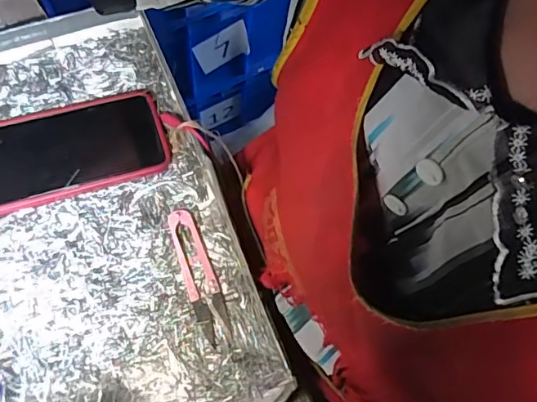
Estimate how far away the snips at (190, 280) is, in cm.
37.3
